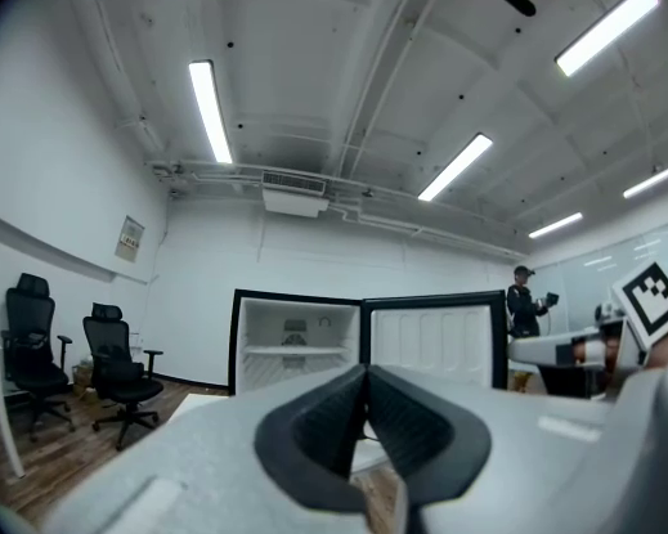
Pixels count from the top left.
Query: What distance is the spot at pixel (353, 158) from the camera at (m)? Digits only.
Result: 2.687
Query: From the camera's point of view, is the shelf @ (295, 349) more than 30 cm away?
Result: Yep
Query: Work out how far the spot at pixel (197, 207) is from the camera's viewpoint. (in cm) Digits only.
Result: 303.2
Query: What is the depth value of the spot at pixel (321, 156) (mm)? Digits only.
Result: 2701
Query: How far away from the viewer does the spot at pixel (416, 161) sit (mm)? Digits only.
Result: 2718
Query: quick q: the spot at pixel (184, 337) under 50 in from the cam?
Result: Nope
